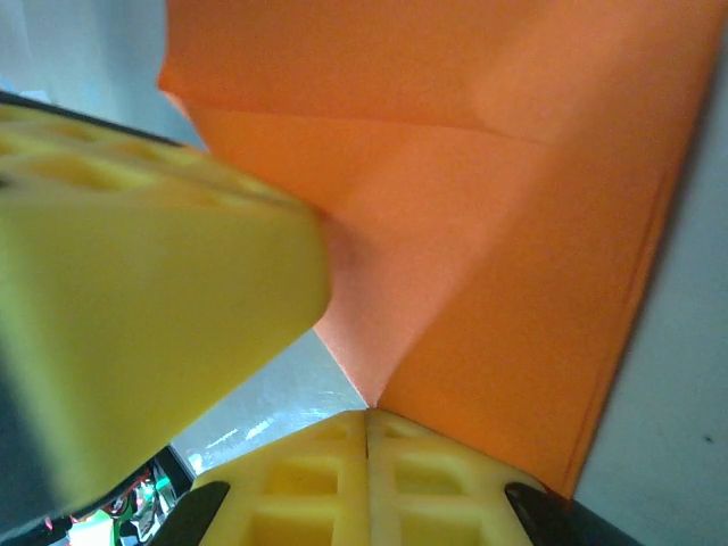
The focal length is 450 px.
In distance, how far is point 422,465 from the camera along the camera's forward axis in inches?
2.81

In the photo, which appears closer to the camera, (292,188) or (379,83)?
(379,83)

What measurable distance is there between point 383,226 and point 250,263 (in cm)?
2.5

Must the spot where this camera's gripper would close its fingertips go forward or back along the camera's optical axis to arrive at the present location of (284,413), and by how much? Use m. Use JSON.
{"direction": "forward", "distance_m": 0.038}

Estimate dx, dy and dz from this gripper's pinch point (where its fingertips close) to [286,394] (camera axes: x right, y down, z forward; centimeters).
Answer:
(-2.3, 0.1, 3.3)

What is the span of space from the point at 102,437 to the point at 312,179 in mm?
52

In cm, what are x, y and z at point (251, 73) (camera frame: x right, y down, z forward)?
(-2.1, -3.9, 8.6)

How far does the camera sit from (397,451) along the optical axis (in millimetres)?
73

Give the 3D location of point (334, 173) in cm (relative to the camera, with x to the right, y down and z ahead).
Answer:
(-0.5, -1.7, 7.6)

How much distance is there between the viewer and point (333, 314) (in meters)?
0.091

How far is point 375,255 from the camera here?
0.075 m

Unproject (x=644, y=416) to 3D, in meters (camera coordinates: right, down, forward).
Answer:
(0.032, 0.016, 0.050)

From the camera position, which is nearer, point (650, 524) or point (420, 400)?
point (650, 524)

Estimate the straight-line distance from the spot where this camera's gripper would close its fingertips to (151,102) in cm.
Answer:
11.5

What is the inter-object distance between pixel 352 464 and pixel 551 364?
0.109 feet

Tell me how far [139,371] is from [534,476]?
0.056 m

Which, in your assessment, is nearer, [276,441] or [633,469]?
[633,469]

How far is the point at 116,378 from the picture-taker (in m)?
0.044

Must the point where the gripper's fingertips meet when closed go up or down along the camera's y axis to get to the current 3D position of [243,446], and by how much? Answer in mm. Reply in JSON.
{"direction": "down", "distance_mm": 35}

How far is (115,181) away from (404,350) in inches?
1.99

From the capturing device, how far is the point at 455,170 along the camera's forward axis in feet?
0.192

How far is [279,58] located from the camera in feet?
0.259

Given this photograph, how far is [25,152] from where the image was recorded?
0.174 ft

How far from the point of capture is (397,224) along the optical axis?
6.9 cm

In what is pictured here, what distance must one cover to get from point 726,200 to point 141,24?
139mm
